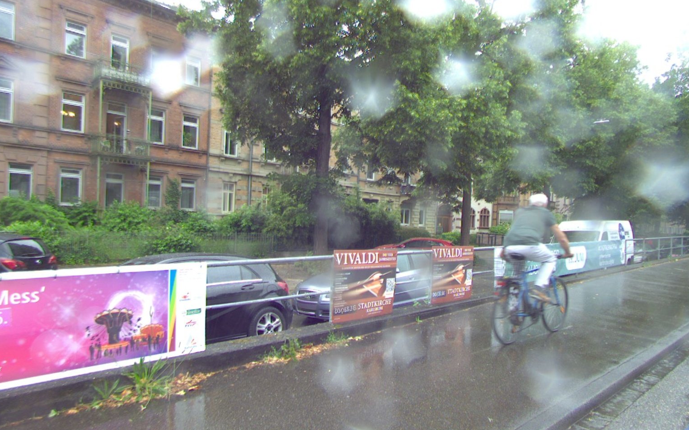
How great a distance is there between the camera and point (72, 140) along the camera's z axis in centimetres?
2188

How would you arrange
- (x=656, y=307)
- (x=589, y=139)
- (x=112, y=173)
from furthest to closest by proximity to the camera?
(x=589, y=139), (x=112, y=173), (x=656, y=307)

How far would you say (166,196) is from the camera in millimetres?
25343

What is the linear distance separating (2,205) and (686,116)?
139 feet

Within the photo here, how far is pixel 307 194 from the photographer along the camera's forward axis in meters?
15.5

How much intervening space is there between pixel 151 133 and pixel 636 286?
24083 mm

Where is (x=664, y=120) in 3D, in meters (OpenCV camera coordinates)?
(23.14, -6.60, 33.85)

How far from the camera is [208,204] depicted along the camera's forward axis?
27218 mm

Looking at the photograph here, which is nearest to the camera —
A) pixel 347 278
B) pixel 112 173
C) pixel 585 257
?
pixel 347 278

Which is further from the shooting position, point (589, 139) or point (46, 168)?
point (589, 139)

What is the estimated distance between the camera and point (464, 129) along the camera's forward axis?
46.0ft

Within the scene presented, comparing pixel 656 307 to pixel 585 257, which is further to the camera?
pixel 585 257

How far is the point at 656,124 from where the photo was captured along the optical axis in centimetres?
2955

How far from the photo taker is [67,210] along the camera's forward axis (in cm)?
2146

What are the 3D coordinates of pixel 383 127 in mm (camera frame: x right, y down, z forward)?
(1074, -2322, 12558)

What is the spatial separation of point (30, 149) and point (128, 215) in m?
5.28

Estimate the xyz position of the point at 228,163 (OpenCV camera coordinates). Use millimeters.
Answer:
(-7409, -3154, 28181)

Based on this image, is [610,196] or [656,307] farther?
[610,196]

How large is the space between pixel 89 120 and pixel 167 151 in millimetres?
4235

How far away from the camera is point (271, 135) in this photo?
64.0 feet

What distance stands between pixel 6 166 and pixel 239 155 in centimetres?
1249

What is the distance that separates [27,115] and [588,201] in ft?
131

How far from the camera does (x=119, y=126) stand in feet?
80.1
